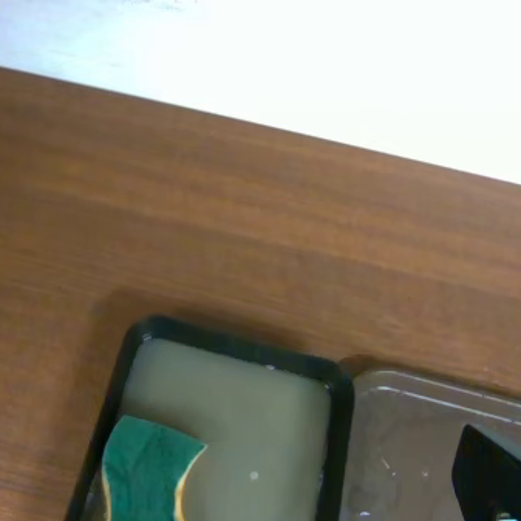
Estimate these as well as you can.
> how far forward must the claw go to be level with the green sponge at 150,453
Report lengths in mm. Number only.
206
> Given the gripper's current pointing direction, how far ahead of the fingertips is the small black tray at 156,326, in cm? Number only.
29.9
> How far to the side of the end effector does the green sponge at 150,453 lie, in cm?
left by 4.5
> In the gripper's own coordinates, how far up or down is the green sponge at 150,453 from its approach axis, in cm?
down by 20.7
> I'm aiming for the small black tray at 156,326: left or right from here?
left
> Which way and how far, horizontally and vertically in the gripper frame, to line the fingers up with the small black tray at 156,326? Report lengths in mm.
left by 47; down by 155
